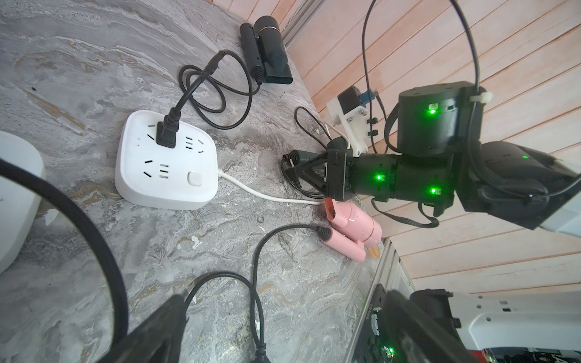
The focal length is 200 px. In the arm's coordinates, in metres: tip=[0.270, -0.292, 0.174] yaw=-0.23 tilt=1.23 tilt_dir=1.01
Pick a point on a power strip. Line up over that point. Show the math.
Power strip: pixel (166, 178)
Where the gripper would land: (171, 322)
Error right in the picture ≈ -0.050 m
Error up in the picture ≈ 0.113 m
Picture right, in the arm's axes = (cos(yaw), sin(yaw)) = (cos(-0.23), sin(-0.23)) = (0.974, -0.228)
Picture up, in the arm's axes = (-sin(yaw), cos(yaw)) = (0.228, 0.974)
Move = error right × picture right + error up × picture up = -0.050 × (0.974, -0.228) + 0.113 × (0.228, 0.974) = (-0.023, 0.121) m
Target = tip + move = (0.270, -0.292) + (-0.023, 0.121) = (0.247, -0.171) m
Distance to move = √((-0.023)² + 0.121²) = 0.123 m
Lined up before moving (within 0.02 m)? 0.123 ≥ 0.02, so no
